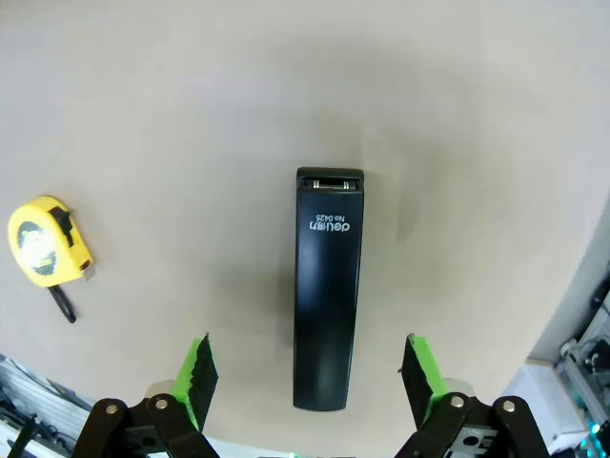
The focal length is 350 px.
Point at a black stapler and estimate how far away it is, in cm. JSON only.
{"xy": [329, 296], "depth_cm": 14.6}
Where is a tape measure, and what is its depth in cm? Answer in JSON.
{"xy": [43, 243], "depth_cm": 17.1}
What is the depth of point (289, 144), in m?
0.164
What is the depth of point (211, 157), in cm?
16.9
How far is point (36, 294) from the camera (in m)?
0.218
